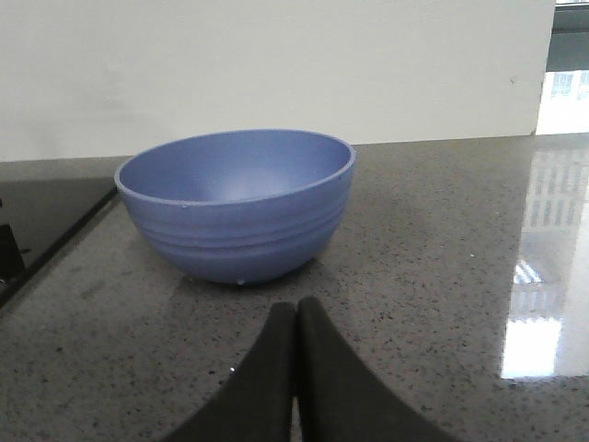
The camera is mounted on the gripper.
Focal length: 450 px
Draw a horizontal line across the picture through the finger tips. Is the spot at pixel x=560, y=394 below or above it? below
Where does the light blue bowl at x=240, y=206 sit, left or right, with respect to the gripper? left
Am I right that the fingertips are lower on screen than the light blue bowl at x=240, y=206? yes
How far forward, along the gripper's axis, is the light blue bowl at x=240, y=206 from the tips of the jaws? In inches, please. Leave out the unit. 4.3
